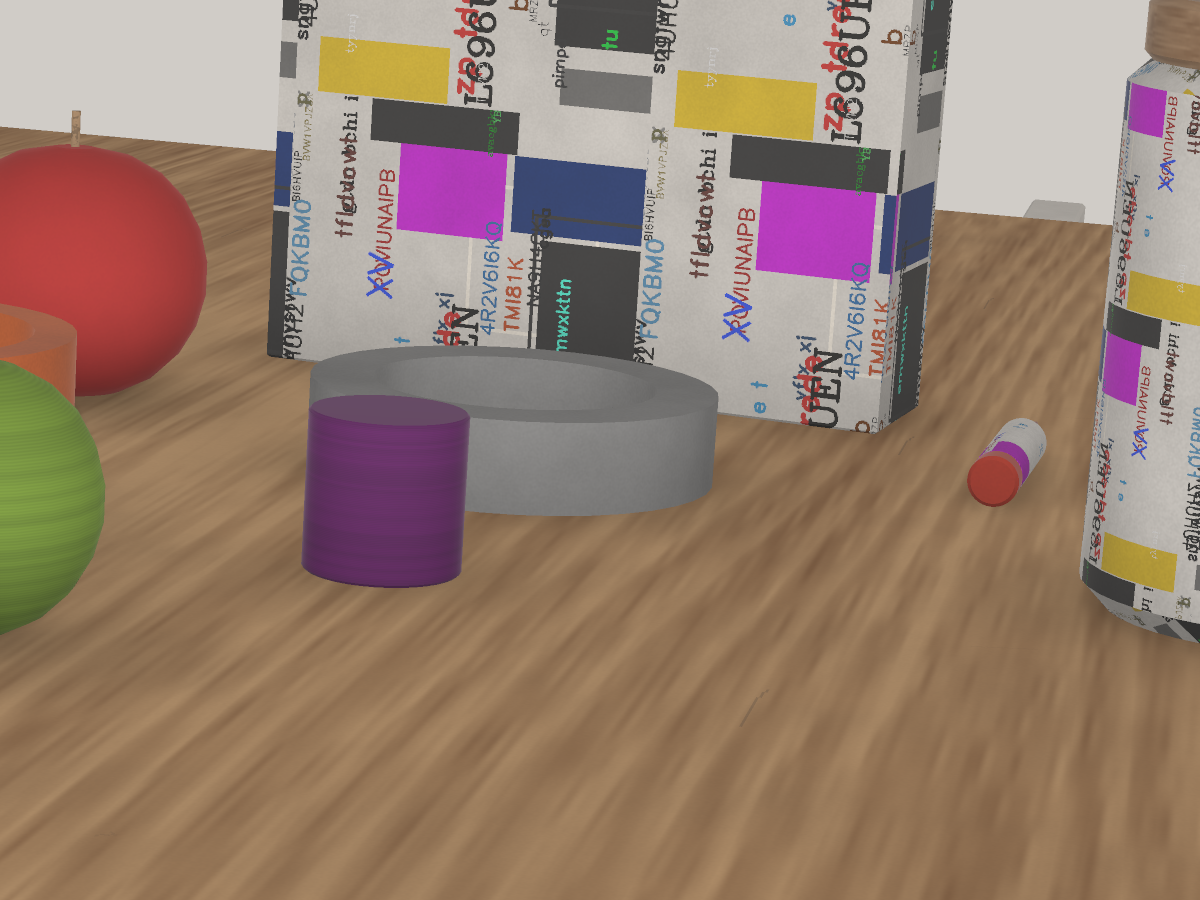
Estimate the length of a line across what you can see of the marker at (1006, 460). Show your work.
True size ~ 1.3 cm
Edge pixels: (987, 446), (1027, 476)
Size in the image = sqrt((1027 - 987)**2 + (476 - 446)**2) = 50 px
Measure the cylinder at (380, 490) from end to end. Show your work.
True size ~ 3.6 cm
Edge pixels: (305, 487), (465, 495)
Size in the image = sqrt((465 - 305)**2 + (495 - 487)**2) = 160 px
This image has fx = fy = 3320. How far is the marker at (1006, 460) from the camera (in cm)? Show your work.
Depth = focal length * true size / size in the image = 3320 * 1.3 / 50 = 86.3 cm
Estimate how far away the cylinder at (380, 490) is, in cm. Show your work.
Depth = focal length * true size / size in the image = 3320 * 3.6 / 160 = 74.7 cm
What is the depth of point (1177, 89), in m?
0.74
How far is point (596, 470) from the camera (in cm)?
84.0
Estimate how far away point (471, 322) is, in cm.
101.0
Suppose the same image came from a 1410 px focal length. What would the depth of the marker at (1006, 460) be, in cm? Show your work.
Depth = focal length * true size / size in the image = 1410 * 1.3 / 50 = 36.7 cm
